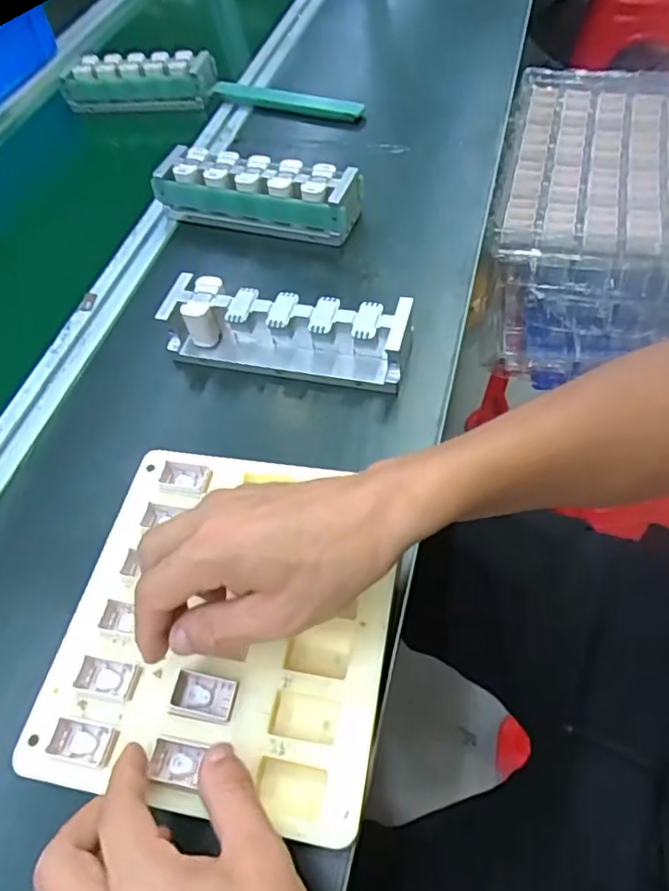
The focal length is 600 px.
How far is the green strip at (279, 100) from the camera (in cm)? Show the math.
Edge pixels: (212, 91), (363, 114)
Actual span: about 18.0 cm
Span in the image = sqrt((363 - 212)^2 + (114 - 91)^2) = 153 px
Depth = focal length * actual span / span in the image = 600 * 18.0 / 153 = 70.6 cm
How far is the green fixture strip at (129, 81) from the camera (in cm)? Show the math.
Edge pixels: (60, 84), (217, 79)
Actual span: about 20.1 cm
Span in the image = sqrt((217 - 60)^2 + (84 - 79)^2) = 157 px
Depth = focal length * actual span / span in the image = 600 * 20.1 / 157 = 76.8 cm
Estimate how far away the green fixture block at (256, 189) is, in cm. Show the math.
Edge pixels: (150, 181), (361, 209)
Actual span: about 20.2 cm
Span in the image = sqrt((361 - 150)^2 + (209 - 181)^2) = 213 px
Depth = focal length * actual span / span in the image = 600 * 20.2 / 213 = 56.9 cm
